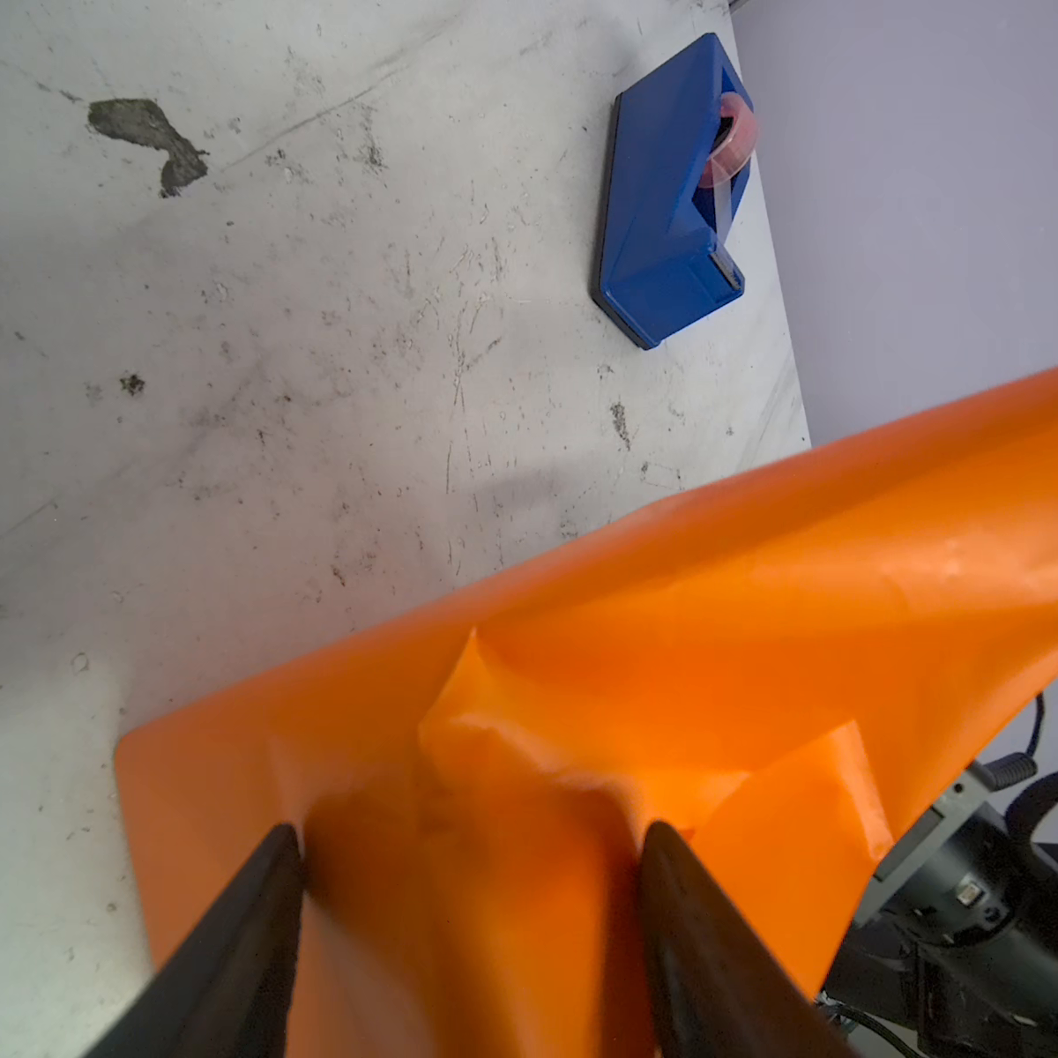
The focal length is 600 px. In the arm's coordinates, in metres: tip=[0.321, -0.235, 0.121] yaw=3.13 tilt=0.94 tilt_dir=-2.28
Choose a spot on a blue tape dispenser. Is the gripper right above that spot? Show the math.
Blue tape dispenser: at (685, 130)
Where the gripper would land: (468, 866)
Offset right in the picture: about 0.213 m
Offset up in the picture: about 0.297 m
Picture right, in the arm's axes = (cos(yaw), sin(yaw)) = (cos(3.13), sin(3.13)) = (-1.000, 0.012)
Picture up, in the arm's axes = (-sin(yaw), cos(yaw)) = (-0.012, -1.000)
Move = offset right * picture right + offset up * picture up = 0.213 * (-1.000, 0.012) + 0.297 * (-0.012, -1.000) = (-0.217, -0.294) m
Goal = tip + move = (0.321, -0.235) + (-0.217, -0.294) = (0.104, -0.529) m
Length of the move = sqrt((-0.217)^2 + (-0.294)^2) = 0.365 m
Lined up (within 0.02 m)? 0.365 >= 0.02, so no
